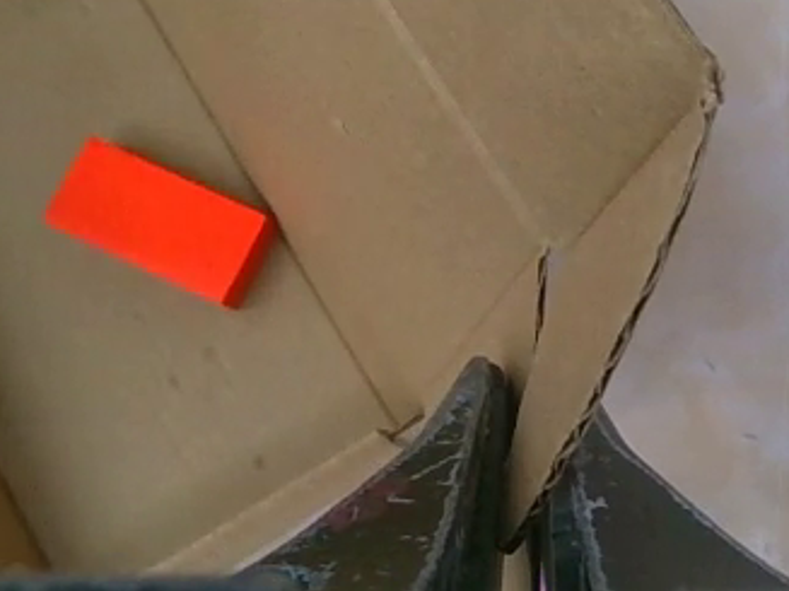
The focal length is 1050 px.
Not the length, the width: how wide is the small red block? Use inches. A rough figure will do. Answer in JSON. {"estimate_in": 1}
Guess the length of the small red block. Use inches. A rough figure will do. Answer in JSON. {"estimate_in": 2}
